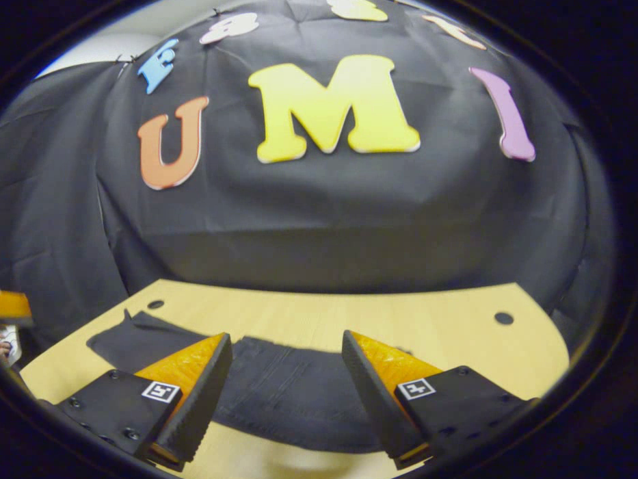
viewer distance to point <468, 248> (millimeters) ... 496
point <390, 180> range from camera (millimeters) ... 460
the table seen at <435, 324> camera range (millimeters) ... 408
